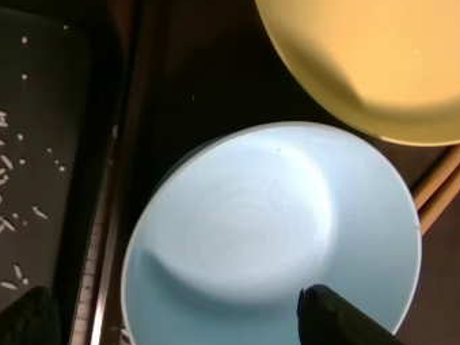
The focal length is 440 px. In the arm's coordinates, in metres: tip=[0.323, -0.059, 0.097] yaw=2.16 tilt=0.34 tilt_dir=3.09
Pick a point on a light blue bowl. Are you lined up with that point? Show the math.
Light blue bowl: pixel (278, 215)
Going straight down, the gripper lands at: (138, 221)
Gap right in the picture ≈ 0.072 m
Gap up in the picture ≈ -0.016 m
Picture right, in the arm's axes = (cos(yaw), sin(yaw)) = (cos(2.16), sin(2.16)) = (-0.556, 0.831)
Picture up, in the arm's axes = (-sin(yaw), cos(yaw)) = (-0.831, -0.556)
Move = gap right × picture right + gap up × picture up = 0.072 × (-0.556, 0.831) + (-0.016) × (-0.831, -0.556) = (-0.027, 0.069) m
New position = tip + move = (0.323, -0.059) + (-0.027, 0.069) = (0.296, 0.010) m
Length of the move = √((-0.027)² + 0.069²) = 0.074 m
Lined up (within 0.02 m)? 0.074 ≥ 0.02, so no
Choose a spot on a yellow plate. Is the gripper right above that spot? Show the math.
Yellow plate: pixel (433, 4)
Going straight down, the gripper lands at: (138, 221)
Gap right in the picture ≈ 0.143 m
Gap up in the picture ≈ 0.082 m
Picture right, in the arm's axes = (cos(yaw), sin(yaw)) = (cos(2.16), sin(2.16)) = (-0.556, 0.831)
Picture up, in the arm's axes = (-sin(yaw), cos(yaw)) = (-0.831, -0.556)
Move = gap right × picture right + gap up × picture up = 0.143 × (-0.556, 0.831) + 0.082 × (-0.831, -0.556) = (-0.148, 0.073) m
New position = tip + move = (0.323, -0.059) + (-0.148, 0.073) = (0.175, 0.014) m
Length of the move = √((-0.148)² + 0.073²) = 0.165 m
Lined up (within 0.02 m)? 0.165 ≥ 0.02, so no
